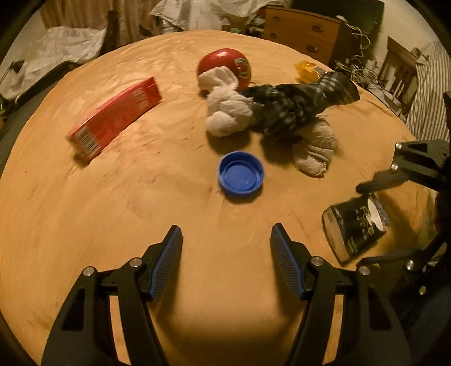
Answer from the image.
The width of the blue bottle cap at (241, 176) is 3.7 centimetres.
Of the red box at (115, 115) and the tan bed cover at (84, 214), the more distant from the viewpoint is the red box.
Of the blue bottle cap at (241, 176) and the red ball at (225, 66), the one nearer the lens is the blue bottle cap.
